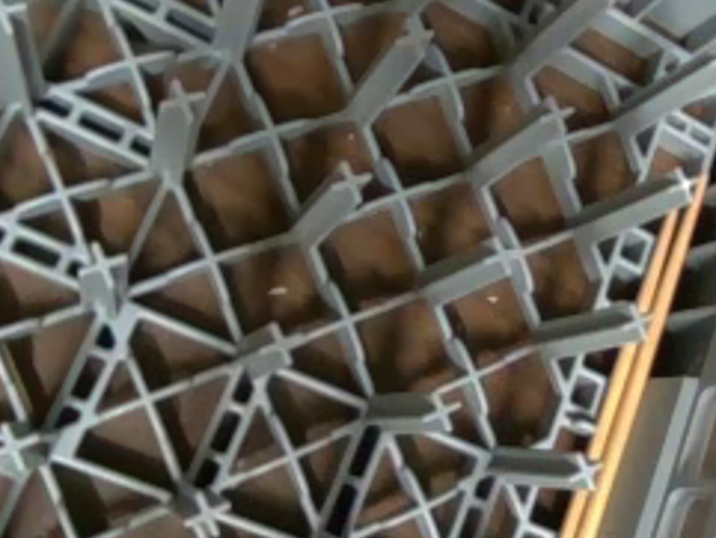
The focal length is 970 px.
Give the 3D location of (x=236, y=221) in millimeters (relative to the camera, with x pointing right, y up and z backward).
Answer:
(-44, 18, -379)

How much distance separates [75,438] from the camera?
1.134 feet

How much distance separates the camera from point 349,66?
15.58 inches

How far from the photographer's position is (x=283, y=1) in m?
0.393

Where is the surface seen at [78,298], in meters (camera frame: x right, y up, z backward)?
(-0.096, -0.011, -0.360)

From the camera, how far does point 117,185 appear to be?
365mm

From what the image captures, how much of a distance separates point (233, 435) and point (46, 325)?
0.243 feet

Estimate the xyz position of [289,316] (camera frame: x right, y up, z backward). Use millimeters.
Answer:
(-24, -18, -375)

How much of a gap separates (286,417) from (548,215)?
0.455ft

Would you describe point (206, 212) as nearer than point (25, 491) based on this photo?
No

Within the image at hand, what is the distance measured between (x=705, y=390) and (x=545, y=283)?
3.34 inches

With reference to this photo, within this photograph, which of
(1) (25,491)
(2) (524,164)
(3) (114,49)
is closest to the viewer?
(1) (25,491)

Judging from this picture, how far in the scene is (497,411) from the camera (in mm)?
386

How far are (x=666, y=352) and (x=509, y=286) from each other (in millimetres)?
71

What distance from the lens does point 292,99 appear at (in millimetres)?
391

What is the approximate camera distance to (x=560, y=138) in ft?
1.193

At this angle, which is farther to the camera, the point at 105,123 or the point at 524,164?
the point at 524,164

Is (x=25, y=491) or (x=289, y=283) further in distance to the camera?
(x=289, y=283)

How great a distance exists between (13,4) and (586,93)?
22.6 centimetres

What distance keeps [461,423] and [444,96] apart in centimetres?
13.3

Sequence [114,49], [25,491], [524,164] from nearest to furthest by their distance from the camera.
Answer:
[25,491] → [114,49] → [524,164]

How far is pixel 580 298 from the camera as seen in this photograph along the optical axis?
1.326ft

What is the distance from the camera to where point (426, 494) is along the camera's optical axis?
369 millimetres
